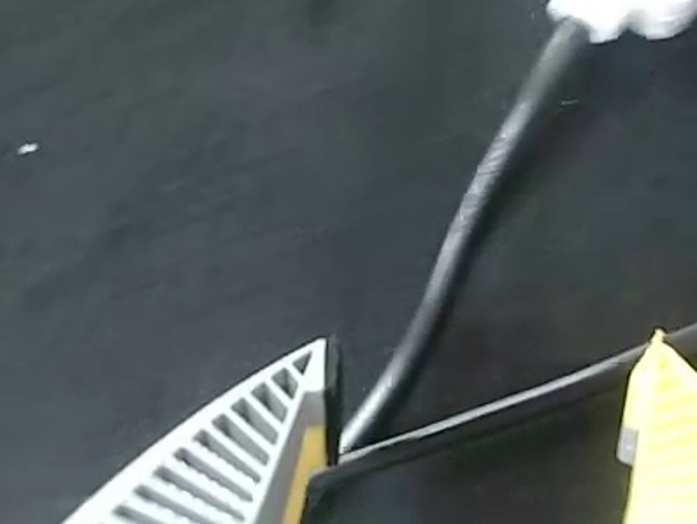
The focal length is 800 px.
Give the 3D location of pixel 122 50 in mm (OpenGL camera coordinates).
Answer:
(-47, 44, -167)

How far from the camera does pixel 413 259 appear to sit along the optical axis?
14.8 centimetres

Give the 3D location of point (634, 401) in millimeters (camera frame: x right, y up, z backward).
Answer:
(41, -20, -113)

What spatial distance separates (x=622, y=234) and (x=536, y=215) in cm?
1.5

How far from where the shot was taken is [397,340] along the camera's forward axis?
0.146 m

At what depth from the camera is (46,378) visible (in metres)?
0.161

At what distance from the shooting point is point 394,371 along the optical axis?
0.474 feet

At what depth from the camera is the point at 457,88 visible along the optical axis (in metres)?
0.149

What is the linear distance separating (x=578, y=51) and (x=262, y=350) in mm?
79

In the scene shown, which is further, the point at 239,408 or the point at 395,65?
the point at 395,65

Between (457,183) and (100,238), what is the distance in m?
0.072

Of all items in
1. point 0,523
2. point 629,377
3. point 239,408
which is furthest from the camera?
point 0,523

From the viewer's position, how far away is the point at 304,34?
0.518 feet

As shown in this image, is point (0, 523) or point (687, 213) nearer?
point (687, 213)

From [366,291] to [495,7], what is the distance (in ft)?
0.193

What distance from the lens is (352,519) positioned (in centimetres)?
14.5

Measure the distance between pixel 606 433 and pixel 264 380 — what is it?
0.062m

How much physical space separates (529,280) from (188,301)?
6.5cm

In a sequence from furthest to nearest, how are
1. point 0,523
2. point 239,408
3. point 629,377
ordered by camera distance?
1. point 0,523
2. point 629,377
3. point 239,408

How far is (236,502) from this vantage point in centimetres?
9.6

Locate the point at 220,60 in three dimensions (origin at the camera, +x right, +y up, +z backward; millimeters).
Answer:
(-26, 41, -161)

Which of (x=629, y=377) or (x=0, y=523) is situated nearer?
(x=629, y=377)

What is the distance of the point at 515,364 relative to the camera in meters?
0.141
